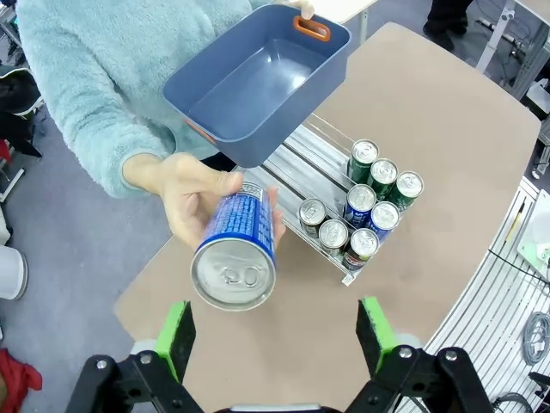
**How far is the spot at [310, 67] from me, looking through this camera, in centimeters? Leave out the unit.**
51.6

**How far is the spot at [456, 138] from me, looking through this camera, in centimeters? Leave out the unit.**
69.0

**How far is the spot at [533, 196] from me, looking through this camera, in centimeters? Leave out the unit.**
74.4

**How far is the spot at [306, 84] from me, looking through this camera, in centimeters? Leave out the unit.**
40.6

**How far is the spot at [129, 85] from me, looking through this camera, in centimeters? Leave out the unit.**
47.2

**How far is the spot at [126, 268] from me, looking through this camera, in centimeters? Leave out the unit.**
164.1

